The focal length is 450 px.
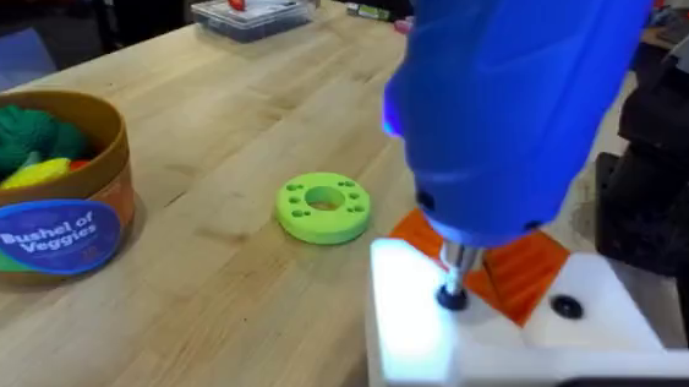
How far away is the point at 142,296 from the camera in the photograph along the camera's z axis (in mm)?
334

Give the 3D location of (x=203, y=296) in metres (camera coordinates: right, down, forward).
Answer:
(-0.106, 0.078, 0.339)

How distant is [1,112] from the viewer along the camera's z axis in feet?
1.128

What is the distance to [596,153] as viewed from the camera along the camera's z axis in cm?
58.0

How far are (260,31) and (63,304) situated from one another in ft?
1.915

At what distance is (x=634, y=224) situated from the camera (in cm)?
43.8

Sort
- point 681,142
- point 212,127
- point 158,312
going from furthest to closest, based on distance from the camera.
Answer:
point 212,127 → point 681,142 → point 158,312

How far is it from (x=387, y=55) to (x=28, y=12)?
3375mm

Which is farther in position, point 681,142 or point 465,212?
point 681,142

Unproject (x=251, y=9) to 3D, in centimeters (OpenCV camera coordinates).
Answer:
(-16.5, -32.8, 79.5)

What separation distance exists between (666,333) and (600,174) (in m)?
0.219

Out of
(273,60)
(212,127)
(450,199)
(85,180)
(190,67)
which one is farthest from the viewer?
(273,60)

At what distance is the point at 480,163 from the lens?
3.83 inches

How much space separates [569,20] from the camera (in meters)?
0.082

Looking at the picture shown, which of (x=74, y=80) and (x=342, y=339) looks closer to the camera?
(x=342, y=339)

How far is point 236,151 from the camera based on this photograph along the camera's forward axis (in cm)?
49.9

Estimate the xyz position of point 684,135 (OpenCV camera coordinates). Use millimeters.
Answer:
(286, -49, 369)

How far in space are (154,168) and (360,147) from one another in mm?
227

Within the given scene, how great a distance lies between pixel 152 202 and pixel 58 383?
17.8cm

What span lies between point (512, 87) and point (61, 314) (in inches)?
13.46

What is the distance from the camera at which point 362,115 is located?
1.963 ft

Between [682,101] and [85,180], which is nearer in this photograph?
[85,180]

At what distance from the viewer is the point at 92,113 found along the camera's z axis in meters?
0.373
